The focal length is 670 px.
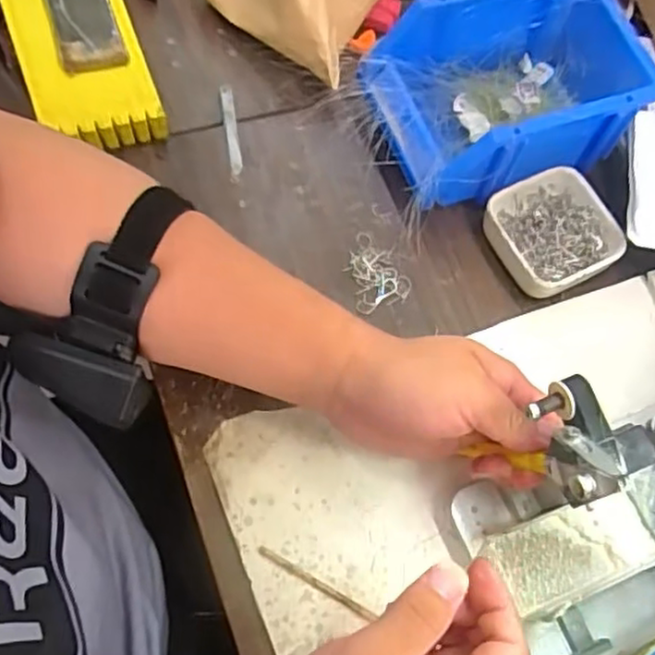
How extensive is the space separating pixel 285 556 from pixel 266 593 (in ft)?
0.079

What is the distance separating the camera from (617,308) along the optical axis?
0.482m

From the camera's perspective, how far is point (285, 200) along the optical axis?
0.502 meters

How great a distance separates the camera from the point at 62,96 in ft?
1.628

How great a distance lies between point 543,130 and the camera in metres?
0.448

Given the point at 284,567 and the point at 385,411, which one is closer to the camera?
the point at 385,411

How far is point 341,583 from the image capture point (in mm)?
385

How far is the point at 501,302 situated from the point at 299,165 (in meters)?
0.176

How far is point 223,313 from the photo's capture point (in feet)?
1.181

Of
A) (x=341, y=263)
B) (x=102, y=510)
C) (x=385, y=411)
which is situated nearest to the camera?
(x=385, y=411)

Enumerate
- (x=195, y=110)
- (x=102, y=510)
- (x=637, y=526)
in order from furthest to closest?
(x=195, y=110) → (x=102, y=510) → (x=637, y=526)

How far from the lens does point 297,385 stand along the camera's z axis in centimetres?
36.4

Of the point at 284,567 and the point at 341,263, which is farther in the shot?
the point at 341,263

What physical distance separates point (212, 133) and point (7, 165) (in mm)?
193

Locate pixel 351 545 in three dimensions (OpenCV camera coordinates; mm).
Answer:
(15, 135, 395)

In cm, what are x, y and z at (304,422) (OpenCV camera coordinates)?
(-1.4, 6.3, 42.6)

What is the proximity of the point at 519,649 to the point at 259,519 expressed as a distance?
183 mm

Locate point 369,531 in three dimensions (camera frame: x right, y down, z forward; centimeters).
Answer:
(2.6, 12.8, 39.9)

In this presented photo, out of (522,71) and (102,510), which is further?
(522,71)

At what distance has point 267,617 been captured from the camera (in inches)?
14.66

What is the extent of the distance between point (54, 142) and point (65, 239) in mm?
51

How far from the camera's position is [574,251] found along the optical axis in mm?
470

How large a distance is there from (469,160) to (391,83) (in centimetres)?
8.7
